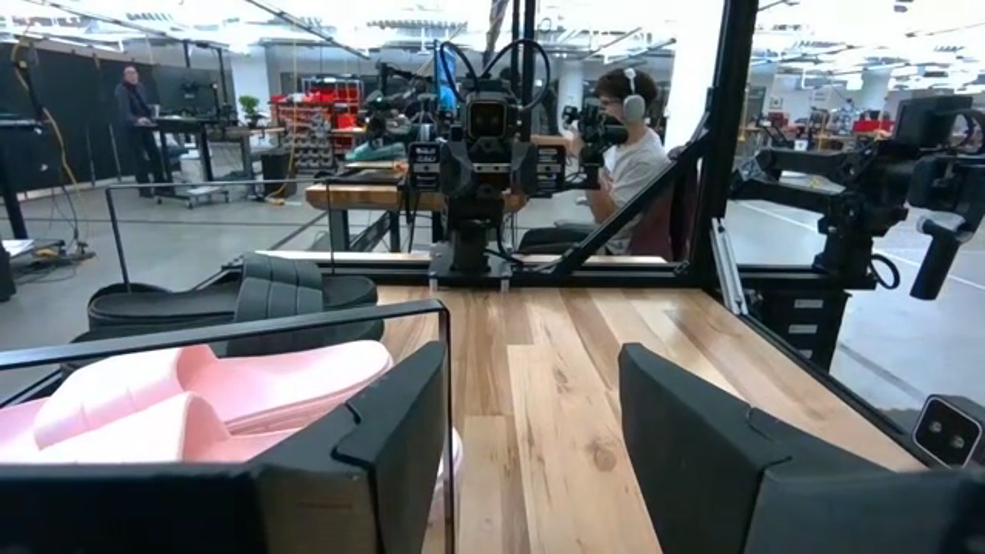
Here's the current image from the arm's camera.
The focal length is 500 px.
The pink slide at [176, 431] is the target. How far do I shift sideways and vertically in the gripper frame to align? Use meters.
0.171 m left, then 0.101 m down
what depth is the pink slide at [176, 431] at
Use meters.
0.249 m
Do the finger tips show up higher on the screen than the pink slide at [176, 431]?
yes
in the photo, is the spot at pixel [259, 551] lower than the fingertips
yes
